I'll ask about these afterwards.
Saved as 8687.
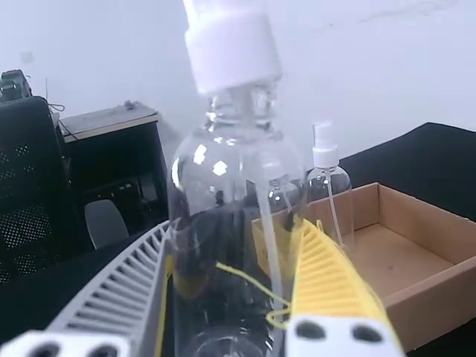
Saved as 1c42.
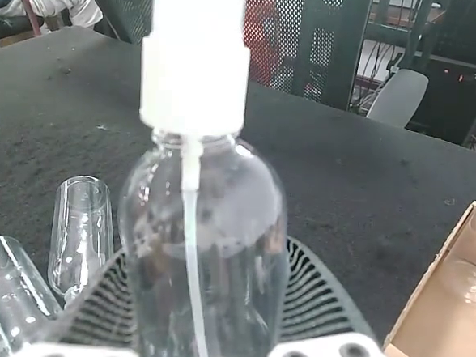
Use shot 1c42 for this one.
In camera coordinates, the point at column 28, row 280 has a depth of 0.255 m.
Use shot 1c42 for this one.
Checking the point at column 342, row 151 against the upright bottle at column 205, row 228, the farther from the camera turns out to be the point at column 342, row 151.
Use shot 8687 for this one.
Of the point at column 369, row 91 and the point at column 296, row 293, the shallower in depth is the point at column 296, row 293.
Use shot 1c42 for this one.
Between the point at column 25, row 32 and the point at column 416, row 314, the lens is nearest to the point at column 416, row 314.
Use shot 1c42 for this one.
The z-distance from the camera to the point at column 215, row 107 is 0.106 m.
